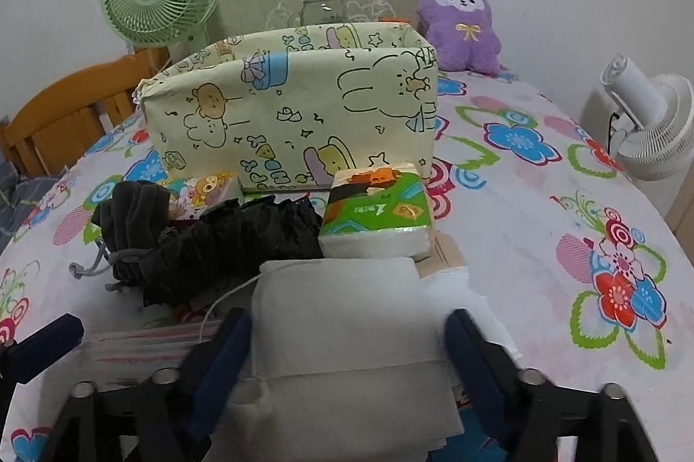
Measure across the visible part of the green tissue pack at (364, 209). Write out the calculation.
Actual size ≈ 5.4 cm
Edges: (325, 208), (431, 213)
Size in pixels = √((431 - 325)² + (213 - 208)²) = 106 px
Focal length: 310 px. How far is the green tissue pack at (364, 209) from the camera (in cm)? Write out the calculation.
Distance from the camera = focal length · actual size / size in pixels = 310 · 5.4 / 106 = 15.8 cm
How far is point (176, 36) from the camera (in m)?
0.363
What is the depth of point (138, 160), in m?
0.285
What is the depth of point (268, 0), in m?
0.484
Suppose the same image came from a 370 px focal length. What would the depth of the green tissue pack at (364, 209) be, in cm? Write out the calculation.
Distance from the camera = focal length · actual size / size in pixels = 370 · 5.4 / 106 = 18.8 cm
